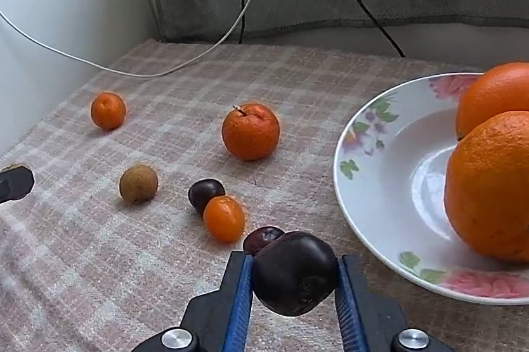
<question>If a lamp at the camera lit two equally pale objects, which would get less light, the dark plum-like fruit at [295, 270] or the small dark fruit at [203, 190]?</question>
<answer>the small dark fruit</answer>
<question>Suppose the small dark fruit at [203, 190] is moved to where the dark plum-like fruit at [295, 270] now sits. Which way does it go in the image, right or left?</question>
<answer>right</answer>
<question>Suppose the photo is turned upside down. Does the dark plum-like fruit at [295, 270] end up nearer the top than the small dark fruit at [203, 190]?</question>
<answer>yes</answer>
